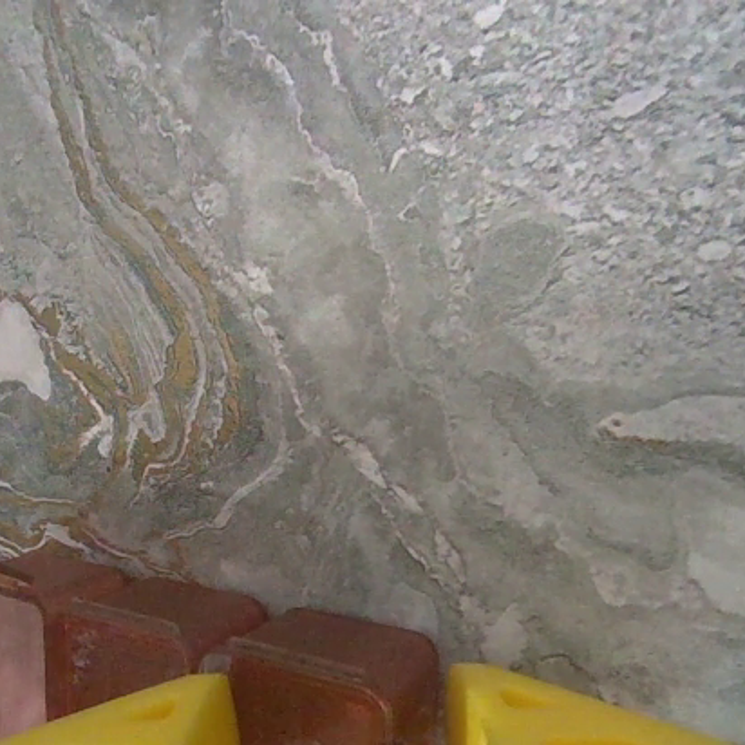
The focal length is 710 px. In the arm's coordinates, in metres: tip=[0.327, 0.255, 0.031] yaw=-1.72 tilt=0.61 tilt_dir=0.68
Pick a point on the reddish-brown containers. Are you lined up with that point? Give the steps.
Reddish-brown containers: pixel (330, 695)
Where the gripper would land if it went straight down: (339, 702)
Gap right in the image ≈ 0.001 m
Gap up in the image ≈ 0.004 m
Image right, in the arm's axes = (cos(yaw), sin(yaw)) = (cos(-1.72), sin(-1.72)) = (-0.149, -0.989)
Image up, in the arm's axes = (-sin(yaw), cos(yaw)) = (0.989, -0.149)
Move = gap right × image right + gap up × image up = 0.001 × (-0.149, -0.989) + 0.004 × (0.989, -0.149) = (0.004, -0.002) m
New position = tip + move = (0.327, 0.255) + (0.004, -0.002) = (0.331, 0.253) m
Distance to move = √(0.004² + (-0.002)²) = 0.004 m
Lined up (within 0.02 m)? 0.004 < 0.02, so yes
